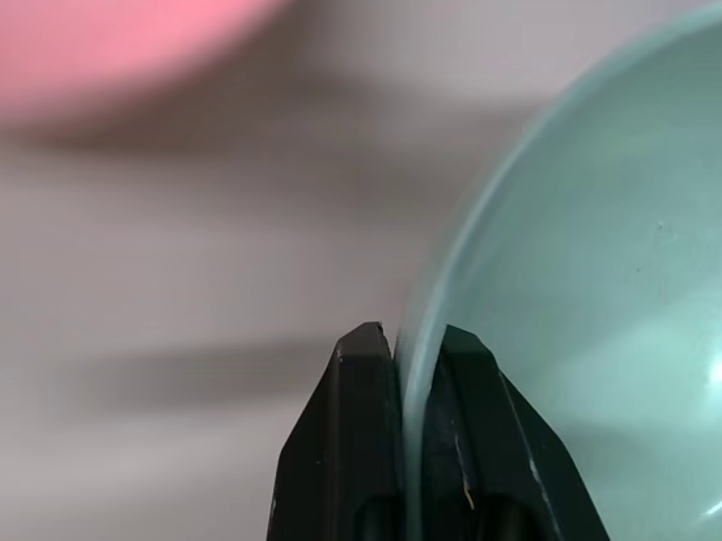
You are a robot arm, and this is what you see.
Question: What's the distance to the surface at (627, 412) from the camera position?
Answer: Estimated at 4.9 inches.

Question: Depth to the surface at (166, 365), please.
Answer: Roughly 5.2 inches from the viewpoint.

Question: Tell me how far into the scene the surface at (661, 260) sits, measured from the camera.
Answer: The depth is 4.7 inches.

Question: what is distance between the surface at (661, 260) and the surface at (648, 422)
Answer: It's about 1.6 inches.

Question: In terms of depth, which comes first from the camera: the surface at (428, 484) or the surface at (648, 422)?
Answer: The surface at (428, 484).

